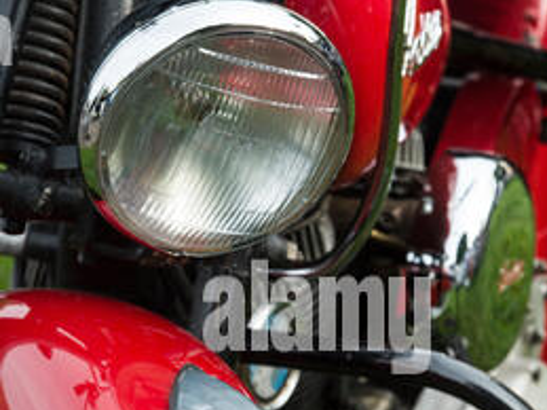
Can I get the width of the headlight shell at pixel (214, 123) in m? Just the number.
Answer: 0.2
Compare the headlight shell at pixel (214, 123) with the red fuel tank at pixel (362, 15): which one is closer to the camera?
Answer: headlight shell
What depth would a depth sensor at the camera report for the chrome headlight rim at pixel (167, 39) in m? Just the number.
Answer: 1.4
